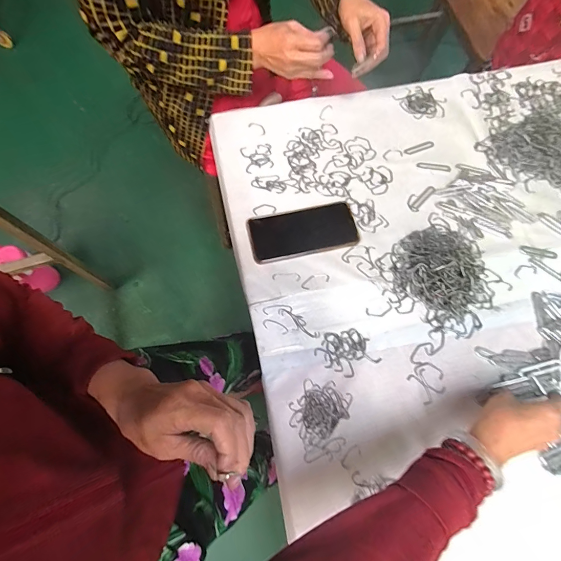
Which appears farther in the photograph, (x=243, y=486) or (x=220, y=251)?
(x=220, y=251)

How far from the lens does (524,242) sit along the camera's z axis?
0.532 m

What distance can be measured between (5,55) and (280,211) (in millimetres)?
2402

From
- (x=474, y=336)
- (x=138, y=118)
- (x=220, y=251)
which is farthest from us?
(x=138, y=118)

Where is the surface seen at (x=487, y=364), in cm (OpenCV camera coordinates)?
(29.1, 11.9, 46.5)

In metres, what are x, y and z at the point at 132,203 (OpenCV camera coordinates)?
(-0.645, -0.335, 1.435)

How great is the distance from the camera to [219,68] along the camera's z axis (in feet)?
1.815

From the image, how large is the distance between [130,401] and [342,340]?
289 mm

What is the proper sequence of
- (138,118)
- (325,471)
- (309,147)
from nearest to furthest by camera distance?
1. (325,471)
2. (309,147)
3. (138,118)

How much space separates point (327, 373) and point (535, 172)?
0.510 metres

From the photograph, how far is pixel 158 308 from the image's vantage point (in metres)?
1.325

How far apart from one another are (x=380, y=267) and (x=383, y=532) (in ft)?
1.099

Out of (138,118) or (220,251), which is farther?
(138,118)

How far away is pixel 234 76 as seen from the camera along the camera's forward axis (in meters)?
0.566

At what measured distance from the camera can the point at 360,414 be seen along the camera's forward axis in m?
0.442

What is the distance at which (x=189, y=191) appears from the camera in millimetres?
1409

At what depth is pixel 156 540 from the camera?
0.380 m

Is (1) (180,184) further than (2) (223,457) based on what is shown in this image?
Yes

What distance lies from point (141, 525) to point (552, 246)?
2.272ft

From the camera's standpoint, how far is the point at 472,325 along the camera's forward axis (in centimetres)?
48.3

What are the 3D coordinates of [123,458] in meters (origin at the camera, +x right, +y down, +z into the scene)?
(-0.178, 0.203, 0.375)

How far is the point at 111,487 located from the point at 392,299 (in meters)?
0.405

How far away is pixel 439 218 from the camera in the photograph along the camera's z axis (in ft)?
1.780
